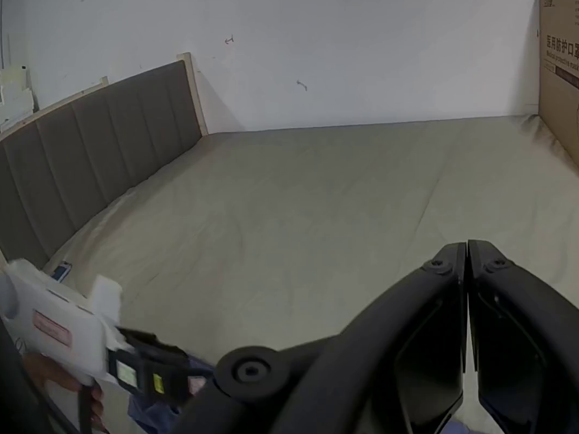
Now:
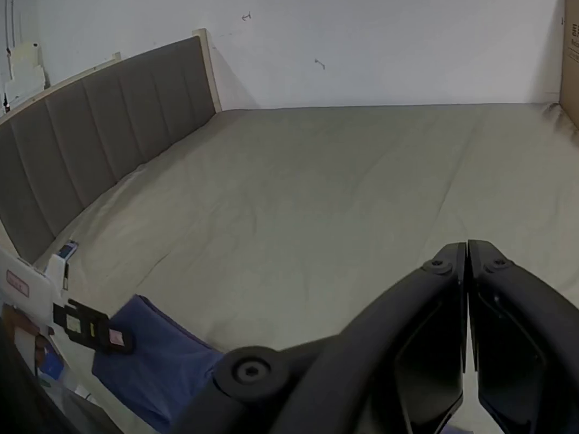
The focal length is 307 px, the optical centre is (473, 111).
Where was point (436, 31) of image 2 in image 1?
[414, 49]
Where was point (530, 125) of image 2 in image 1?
[509, 137]
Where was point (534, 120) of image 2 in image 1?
[514, 132]
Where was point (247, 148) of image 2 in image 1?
[232, 170]
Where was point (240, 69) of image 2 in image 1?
[224, 92]
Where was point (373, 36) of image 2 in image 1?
[352, 56]
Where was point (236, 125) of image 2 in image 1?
[222, 147]
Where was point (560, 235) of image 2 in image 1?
[537, 242]
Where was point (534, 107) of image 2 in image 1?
[513, 120]
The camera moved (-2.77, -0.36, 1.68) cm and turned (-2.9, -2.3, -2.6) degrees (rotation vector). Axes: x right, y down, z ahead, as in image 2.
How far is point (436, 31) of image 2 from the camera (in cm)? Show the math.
Same point in image 1: (414, 49)
Lens distortion: small
Without the rotation = (414, 49) rotated by (2.9, 2.3, 2.6) degrees = (429, 31)
Parallax in x = 429 − 436 = -7 px, too small to triangulate
Estimated depth ≈ 107.3 cm
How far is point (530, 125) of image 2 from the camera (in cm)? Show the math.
Same point in image 1: (509, 137)
Lens distortion: small
Without the rotation = (509, 137) rotated by (2.9, 2.3, 2.6) degrees = (521, 123)
Parallax in x = 521 − 530 = -9 px, too small to triangulate
Estimated depth ≈ 95.8 cm
